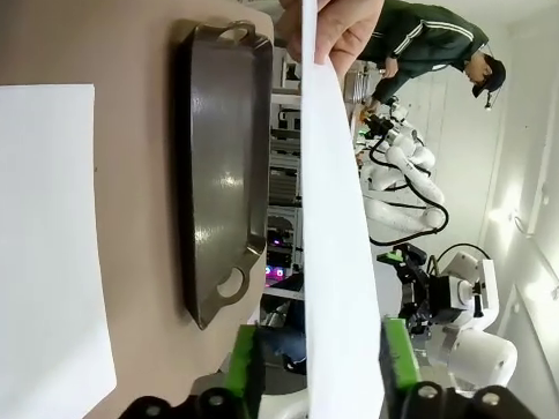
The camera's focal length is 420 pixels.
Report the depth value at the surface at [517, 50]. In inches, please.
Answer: About 148.8 in.
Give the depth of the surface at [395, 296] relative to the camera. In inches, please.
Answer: About 23.6 in.
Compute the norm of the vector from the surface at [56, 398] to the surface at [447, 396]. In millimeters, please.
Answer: About 334 mm.
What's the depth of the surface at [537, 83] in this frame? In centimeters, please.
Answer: About 323.9 cm.
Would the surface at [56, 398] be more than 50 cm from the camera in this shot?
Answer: No.
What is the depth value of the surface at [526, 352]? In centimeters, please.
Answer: About 289.6 cm.
